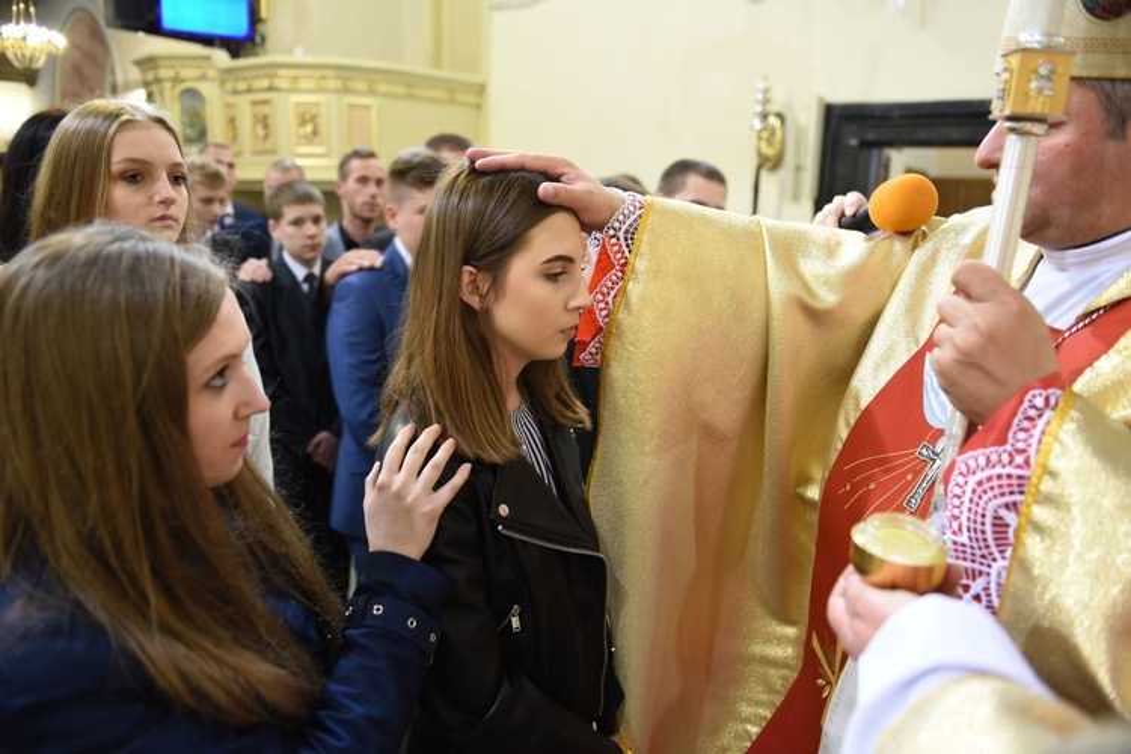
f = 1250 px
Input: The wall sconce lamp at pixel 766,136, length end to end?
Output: roughly 0.47 m
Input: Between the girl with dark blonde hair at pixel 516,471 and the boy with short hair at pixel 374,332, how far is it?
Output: roughly 0.99 m
